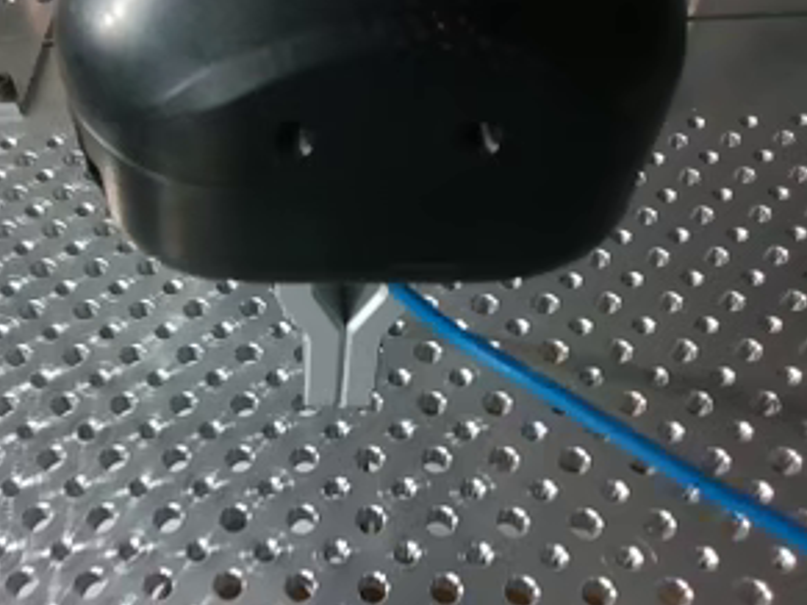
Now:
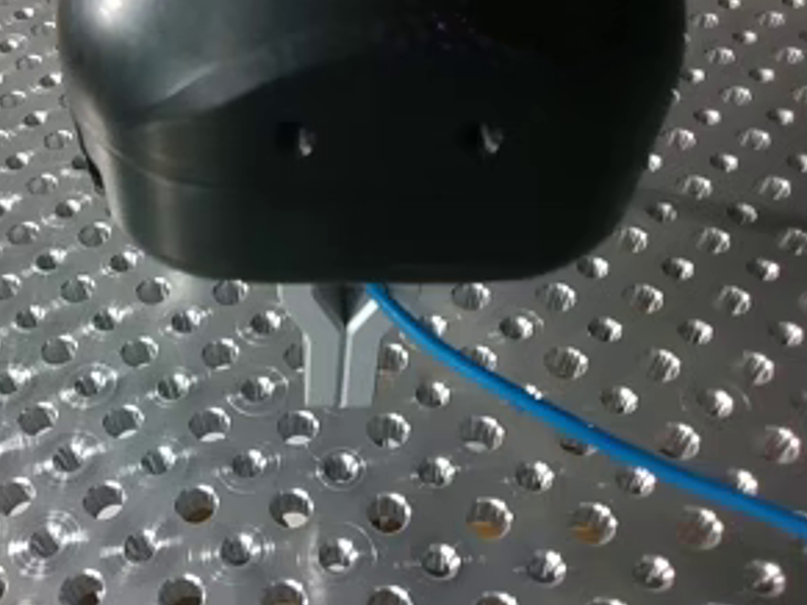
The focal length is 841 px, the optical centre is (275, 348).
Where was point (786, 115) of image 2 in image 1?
[696, 276]
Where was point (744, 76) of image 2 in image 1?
[663, 238]
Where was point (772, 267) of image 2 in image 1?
[678, 428]
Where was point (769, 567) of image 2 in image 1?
out of view
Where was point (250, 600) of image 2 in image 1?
out of view
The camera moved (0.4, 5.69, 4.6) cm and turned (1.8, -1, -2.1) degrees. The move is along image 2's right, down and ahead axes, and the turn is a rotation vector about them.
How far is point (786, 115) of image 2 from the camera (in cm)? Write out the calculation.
Match in image 1: (696, 276)
Lens distortion: small
Corrected for the turn = (696, 276) rotated by (-1.8, 1, 2.1) degrees = (716, 318)
Disparity in y = 318 − 115 = 203 px
Pixels from centre = 318 − 348 = -30 px
Depth = (focal length × move down − pixels from centre × move ahead) / disparity = (841 × 5.69 − (-30) × 4.6) / 203 = (4785.29 − (-138)) / 203 = 4923.29 / 203 = 24.3 cm
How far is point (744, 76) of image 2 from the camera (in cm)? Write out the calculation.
Match in image 1: (663, 238)
Lens distortion: small
Corrected for the turn = (663, 238) rotated by (-1.8, 1, 2.1) degrees = (683, 279)
Disparity in y = 279 − 76 = 203 px
Pixels from centre = 279 − 348 = -69 px
Depth = (focal length × move down − pixels from centre × move ahead) / disparity = (841 × 5.69 − (-69) × 4.6) / 203 = (4785.29 − (-317.4)) / 203 = 5102.69 / 203 = 25.1 cm
